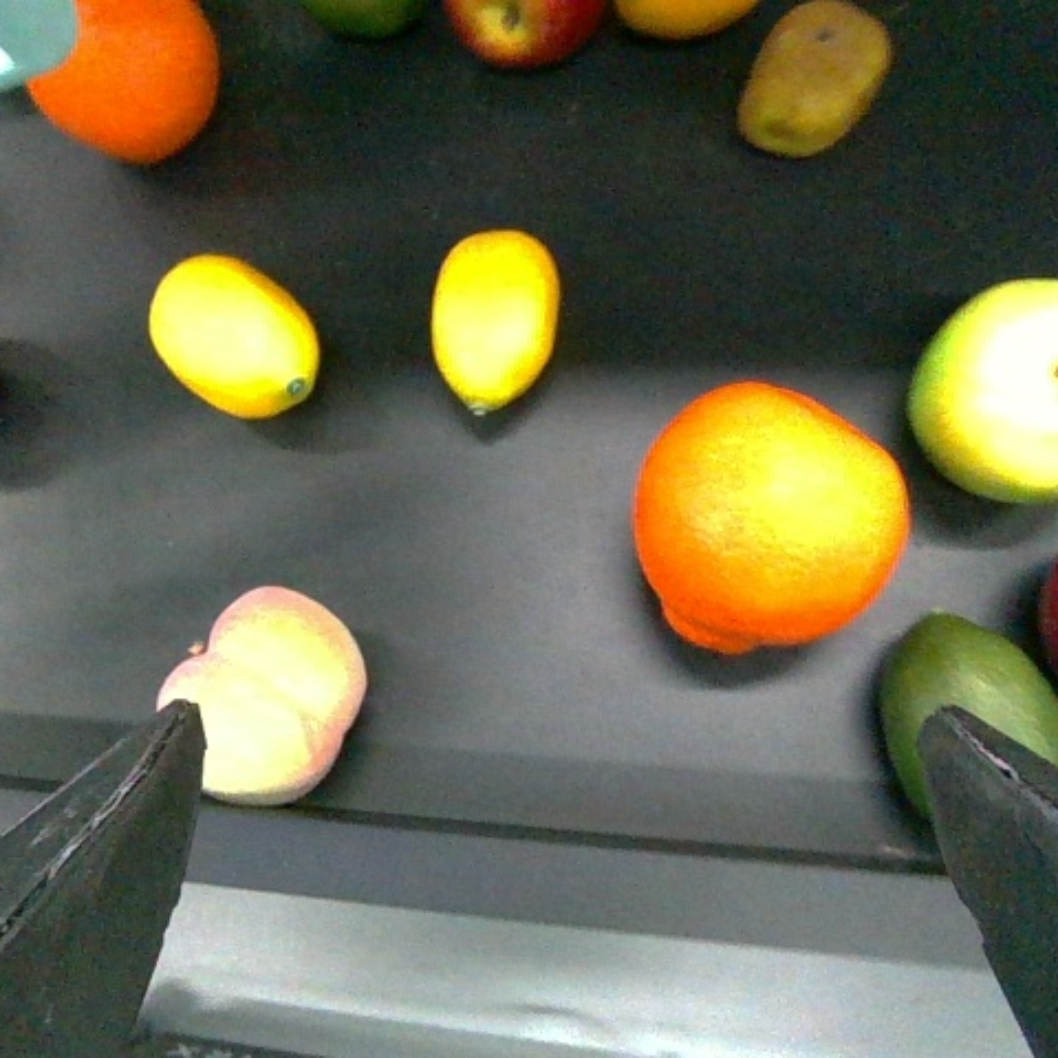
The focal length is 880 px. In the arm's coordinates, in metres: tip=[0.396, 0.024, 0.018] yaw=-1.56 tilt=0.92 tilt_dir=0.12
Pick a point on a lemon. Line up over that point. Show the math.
Lemon: at (234, 338)
Going straight down, the gripper lands at: (587, 839)
Error right in the image ≈ -0.141 m
Error up in the image ≈ 0.200 m
Image right, in the arm's axes = (cos(yaw), sin(yaw)) = (cos(-1.56), sin(-1.56)) = (0.011, -1.000)
Image up, in the arm's axes = (-sin(yaw), cos(yaw)) = (1.000, 0.011)
Move = error right * image right + error up * image up = -0.141 * (0.011, -1.000) + 0.200 * (1.000, 0.011) = (0.198, 0.143) m
New position = tip + move = (0.396, 0.024) + (0.198, 0.143) = (0.594, 0.167) m
Distance to move = sqrt(0.198^2 + 0.143^2) = 0.244 m
Lined up before the move (within 0.02 m)? 0.244 >= 0.02, so no
